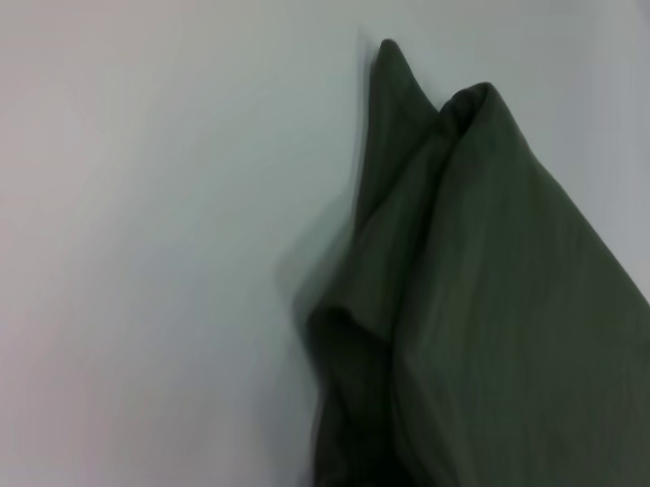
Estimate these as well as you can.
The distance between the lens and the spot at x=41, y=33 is 16.3 cm.
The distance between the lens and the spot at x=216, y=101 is 20.4 cm.
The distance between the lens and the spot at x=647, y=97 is 74.1 cm.
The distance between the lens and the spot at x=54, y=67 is 16.3 cm.
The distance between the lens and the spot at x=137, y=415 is 15.3 cm.
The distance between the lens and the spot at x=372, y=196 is 24.9 cm.
